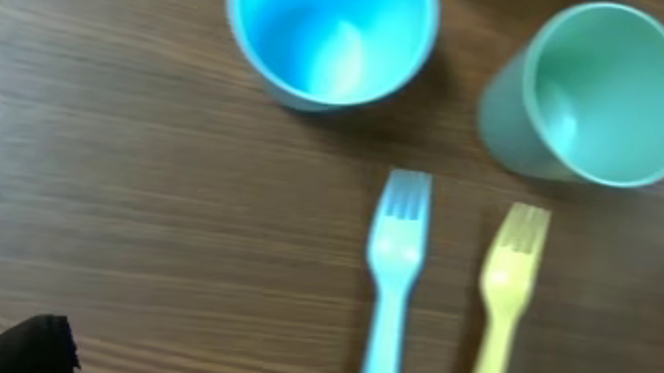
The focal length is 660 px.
Q1. Which way, left or right, would I slide the gripper in a photo edit to move it away from the green cup?
A1. Left.

Q2. Which gripper side, right or left, should face the green cup for a sideways push, as the camera sees it?
A2. Right.

